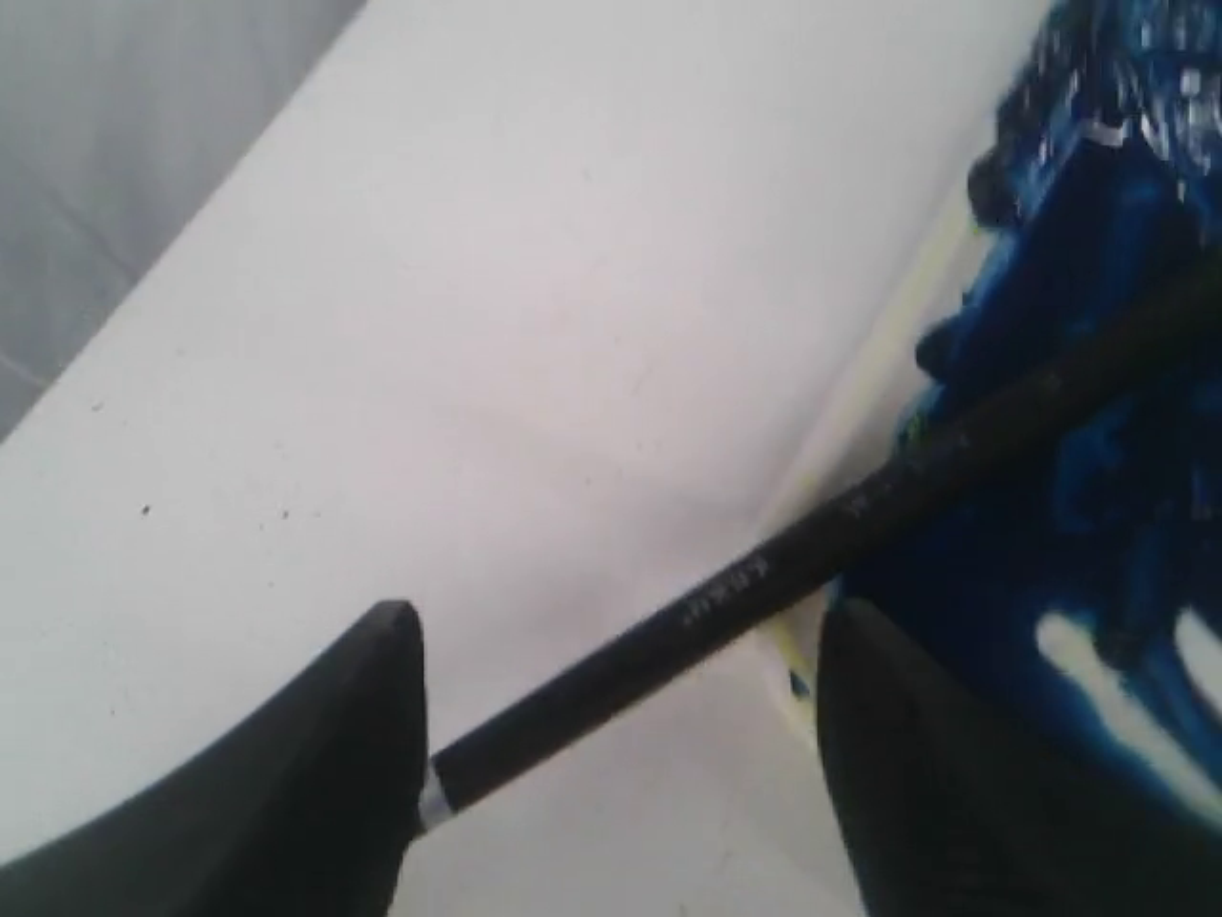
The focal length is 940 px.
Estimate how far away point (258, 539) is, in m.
0.209
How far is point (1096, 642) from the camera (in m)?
0.160
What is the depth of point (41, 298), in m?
0.308
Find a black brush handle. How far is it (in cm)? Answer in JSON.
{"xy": [1156, 333], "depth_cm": 17.8}
